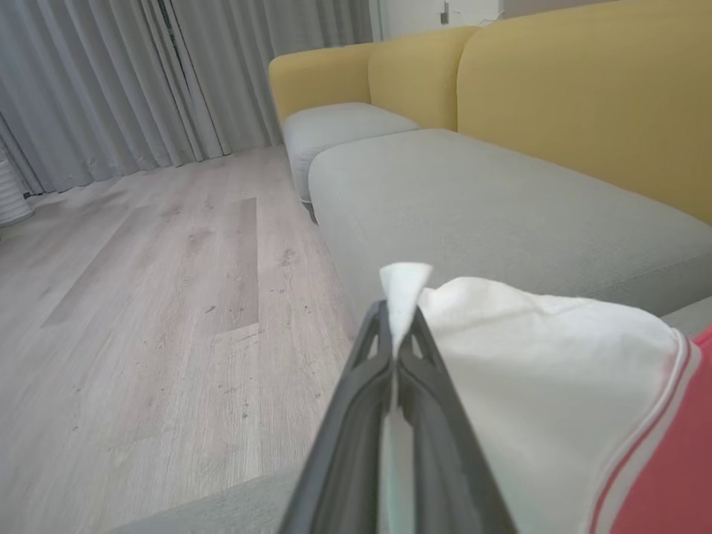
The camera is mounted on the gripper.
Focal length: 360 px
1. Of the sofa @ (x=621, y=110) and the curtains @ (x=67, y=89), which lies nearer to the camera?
the sofa
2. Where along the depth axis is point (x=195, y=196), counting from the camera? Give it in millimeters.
about 2306 mm
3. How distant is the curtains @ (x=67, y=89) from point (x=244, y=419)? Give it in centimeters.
about 321.6 cm
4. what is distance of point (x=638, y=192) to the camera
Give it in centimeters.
about 68.5 cm
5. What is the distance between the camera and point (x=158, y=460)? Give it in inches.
about 28.8 in
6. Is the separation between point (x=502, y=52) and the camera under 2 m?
yes
